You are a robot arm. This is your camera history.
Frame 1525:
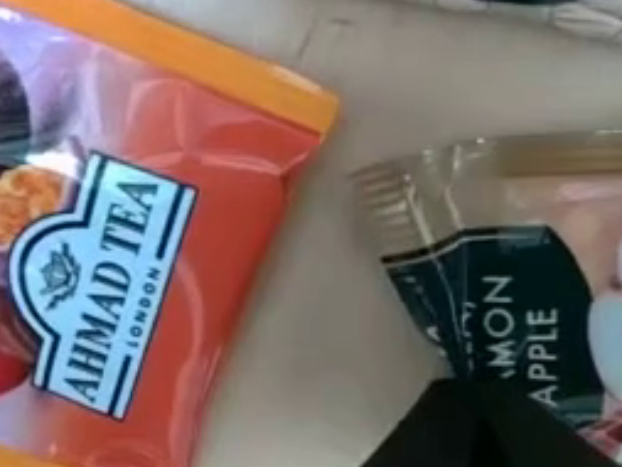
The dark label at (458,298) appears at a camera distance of 9.5 cm.
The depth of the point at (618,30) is 8.8 cm.
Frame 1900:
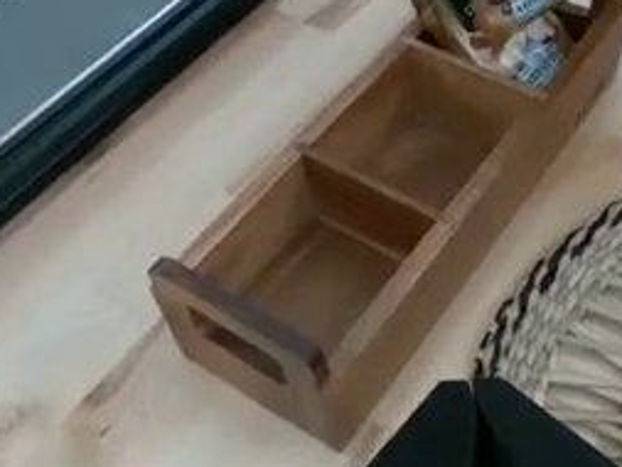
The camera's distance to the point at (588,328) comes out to 30.6 cm.
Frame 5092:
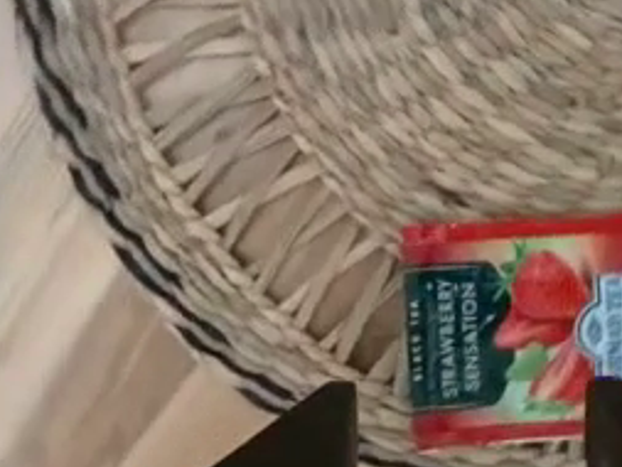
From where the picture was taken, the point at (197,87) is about 23.0 cm away.
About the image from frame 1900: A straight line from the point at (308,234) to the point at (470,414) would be 25.1 cm long.
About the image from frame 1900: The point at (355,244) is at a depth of 33.7 cm.
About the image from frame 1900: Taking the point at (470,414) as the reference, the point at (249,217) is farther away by 21.7 cm.
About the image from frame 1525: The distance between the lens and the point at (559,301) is 9.4 cm.
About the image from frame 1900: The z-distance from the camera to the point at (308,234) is 33.9 cm.
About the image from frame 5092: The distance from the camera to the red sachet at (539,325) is 22.1 cm.
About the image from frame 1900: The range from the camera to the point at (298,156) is 31.9 cm.
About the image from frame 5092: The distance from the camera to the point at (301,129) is 22.7 cm.
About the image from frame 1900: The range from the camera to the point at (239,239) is 30.5 cm.
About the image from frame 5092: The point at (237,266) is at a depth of 23.7 cm.
